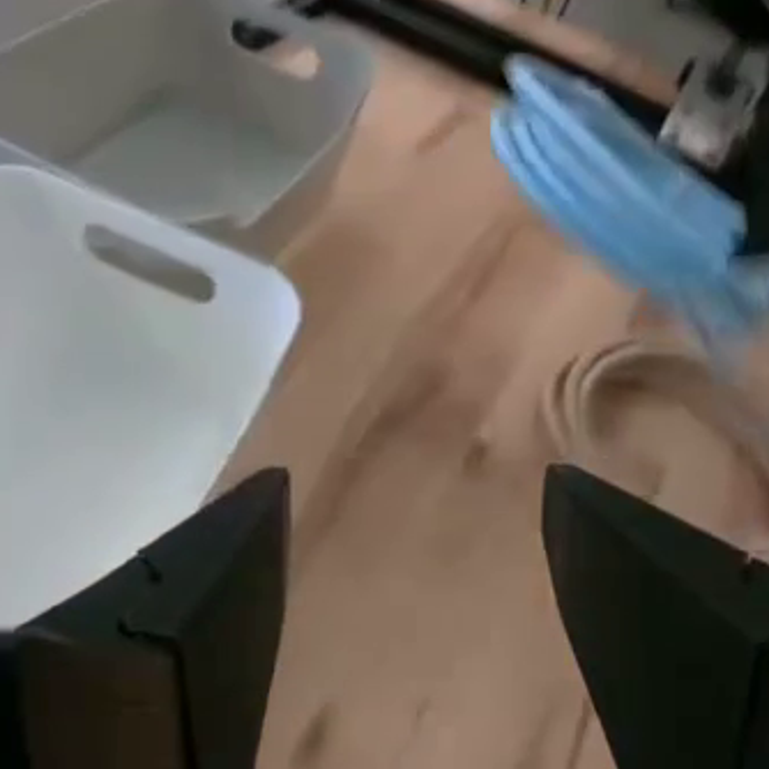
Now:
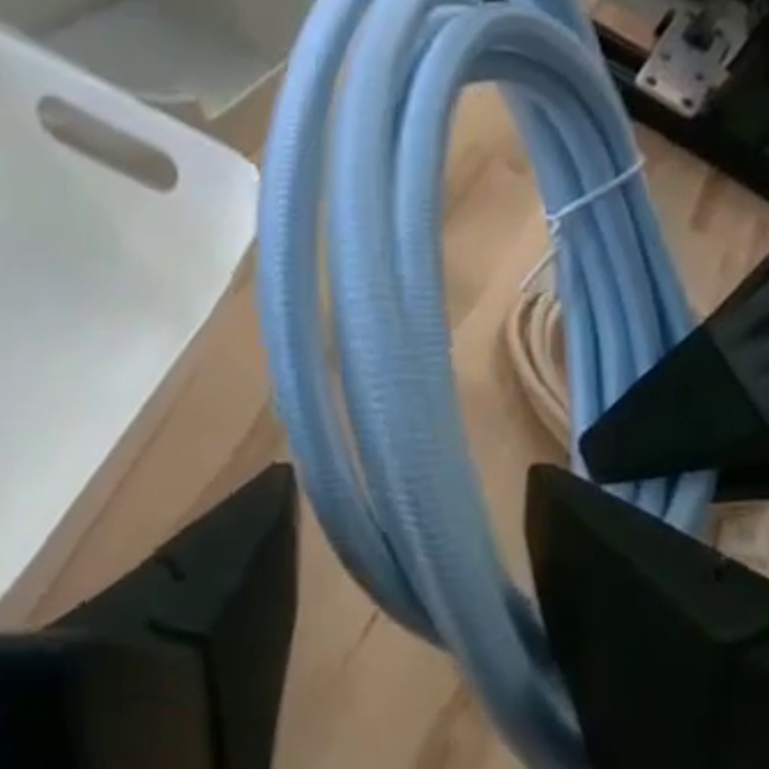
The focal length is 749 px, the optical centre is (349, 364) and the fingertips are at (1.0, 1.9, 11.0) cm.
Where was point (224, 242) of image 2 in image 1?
[260, 345]
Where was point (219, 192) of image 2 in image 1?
[254, 297]
